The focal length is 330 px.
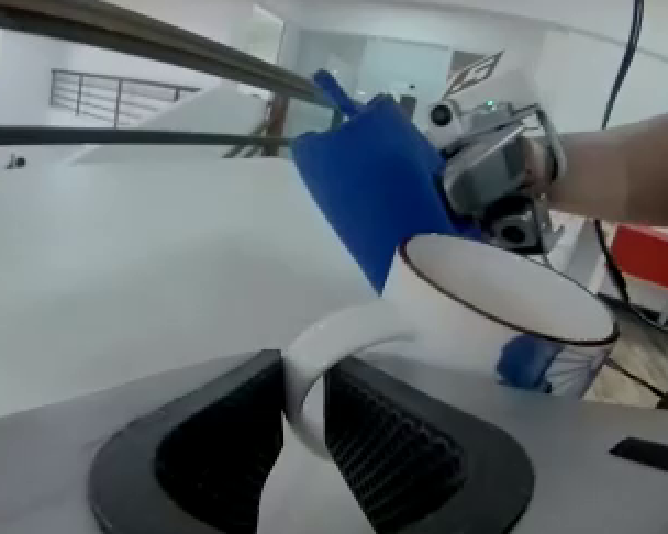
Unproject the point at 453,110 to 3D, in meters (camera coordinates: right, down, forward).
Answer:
(0.094, -0.115, 0.230)

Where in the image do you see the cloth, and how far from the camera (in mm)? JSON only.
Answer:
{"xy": [363, 192], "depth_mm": 136}

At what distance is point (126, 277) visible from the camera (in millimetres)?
211

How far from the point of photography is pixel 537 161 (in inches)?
8.57

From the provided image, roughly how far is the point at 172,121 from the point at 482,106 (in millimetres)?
2496

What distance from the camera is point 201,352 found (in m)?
0.176

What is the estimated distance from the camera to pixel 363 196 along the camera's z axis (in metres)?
0.137

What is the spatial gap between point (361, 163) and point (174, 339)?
140 millimetres

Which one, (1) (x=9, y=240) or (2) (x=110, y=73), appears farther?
(2) (x=110, y=73)

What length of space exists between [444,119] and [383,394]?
22.7cm

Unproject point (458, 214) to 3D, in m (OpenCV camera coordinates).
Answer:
(0.060, -0.024, 0.157)

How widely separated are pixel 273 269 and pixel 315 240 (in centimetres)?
9.9

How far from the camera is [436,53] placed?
12.681 ft

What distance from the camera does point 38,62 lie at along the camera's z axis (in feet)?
11.093

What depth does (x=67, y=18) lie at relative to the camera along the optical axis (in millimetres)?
317

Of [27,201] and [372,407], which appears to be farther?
[27,201]

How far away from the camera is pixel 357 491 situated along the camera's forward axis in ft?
0.319
